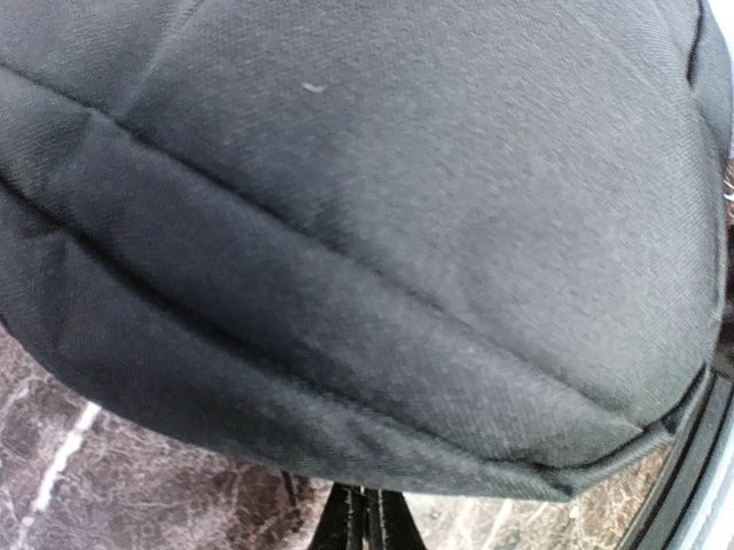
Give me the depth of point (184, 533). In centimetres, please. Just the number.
10.1

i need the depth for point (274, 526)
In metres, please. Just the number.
0.108

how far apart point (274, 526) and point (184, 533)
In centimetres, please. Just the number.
3.1

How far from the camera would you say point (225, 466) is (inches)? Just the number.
4.3

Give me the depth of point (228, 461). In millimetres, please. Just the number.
111

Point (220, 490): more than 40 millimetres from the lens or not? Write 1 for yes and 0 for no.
1

